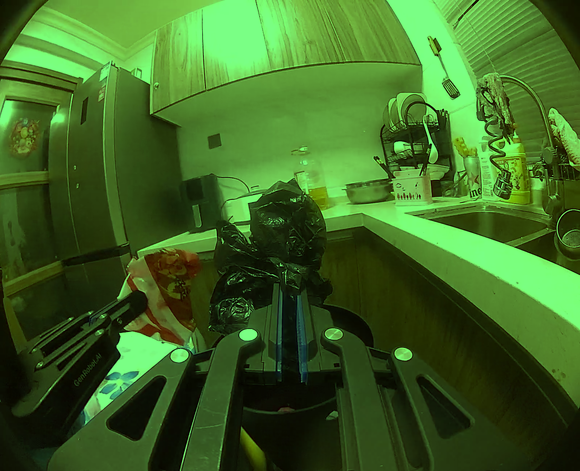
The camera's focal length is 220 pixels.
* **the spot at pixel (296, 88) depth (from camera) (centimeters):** 110.2
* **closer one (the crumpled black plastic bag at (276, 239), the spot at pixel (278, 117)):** crumpled black plastic bag at (276, 239)
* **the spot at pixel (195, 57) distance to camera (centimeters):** 87.3
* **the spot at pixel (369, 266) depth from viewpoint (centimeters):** 79.1
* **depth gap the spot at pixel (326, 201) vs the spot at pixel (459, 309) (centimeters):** 88.4
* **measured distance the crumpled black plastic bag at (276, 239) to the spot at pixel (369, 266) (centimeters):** 73.6
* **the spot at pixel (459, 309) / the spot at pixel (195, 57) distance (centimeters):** 150.1
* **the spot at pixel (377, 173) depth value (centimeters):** 128.2
